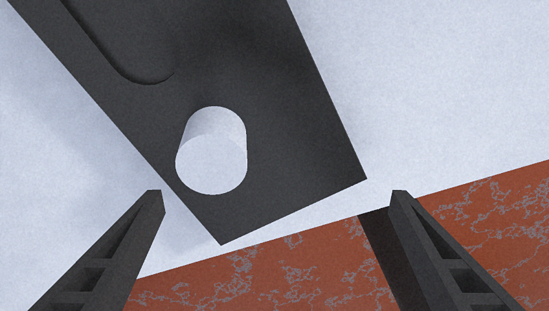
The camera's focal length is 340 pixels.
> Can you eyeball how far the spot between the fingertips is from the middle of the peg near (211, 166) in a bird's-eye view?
roughly 24 mm
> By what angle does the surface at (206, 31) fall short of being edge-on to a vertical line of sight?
roughly 90 deg
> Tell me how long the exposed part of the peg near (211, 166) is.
roughly 28 mm
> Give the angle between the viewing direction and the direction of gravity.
roughly 31 deg
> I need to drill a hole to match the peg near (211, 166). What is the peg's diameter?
roughly 28 mm
